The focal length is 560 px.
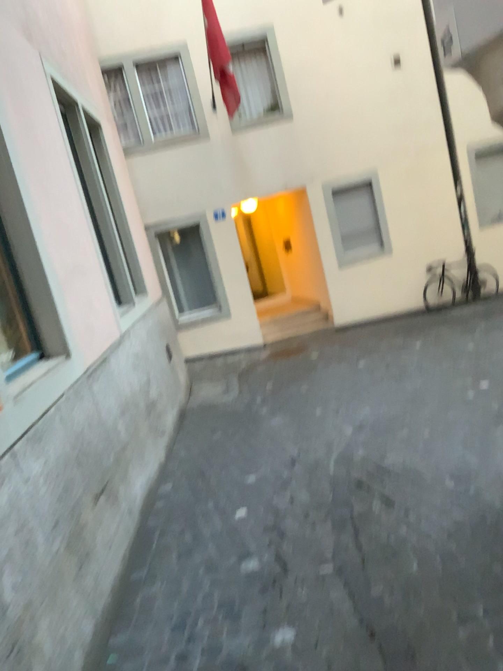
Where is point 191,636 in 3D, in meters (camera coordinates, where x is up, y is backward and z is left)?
(-1.41, -2.55, 0.27)

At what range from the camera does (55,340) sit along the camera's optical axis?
10.6 ft

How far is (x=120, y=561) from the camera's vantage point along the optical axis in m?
3.26

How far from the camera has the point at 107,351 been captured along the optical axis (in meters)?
4.14

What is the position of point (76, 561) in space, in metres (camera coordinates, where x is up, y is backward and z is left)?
(-1.07, -2.57, 0.80)

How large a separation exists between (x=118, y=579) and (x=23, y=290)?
5.58 feet

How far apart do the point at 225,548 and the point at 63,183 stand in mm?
2807

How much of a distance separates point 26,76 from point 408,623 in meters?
3.75

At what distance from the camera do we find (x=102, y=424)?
3.57 metres

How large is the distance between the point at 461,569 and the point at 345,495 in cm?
124

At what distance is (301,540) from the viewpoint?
131 inches

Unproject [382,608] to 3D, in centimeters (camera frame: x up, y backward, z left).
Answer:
(-124, -247, -58)

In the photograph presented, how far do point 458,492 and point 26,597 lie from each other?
2514 millimetres

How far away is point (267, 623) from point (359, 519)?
1063 mm

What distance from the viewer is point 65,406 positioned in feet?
9.68

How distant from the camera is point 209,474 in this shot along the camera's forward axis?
4797 millimetres

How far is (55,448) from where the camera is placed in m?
2.67

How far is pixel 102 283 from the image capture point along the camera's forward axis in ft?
15.6
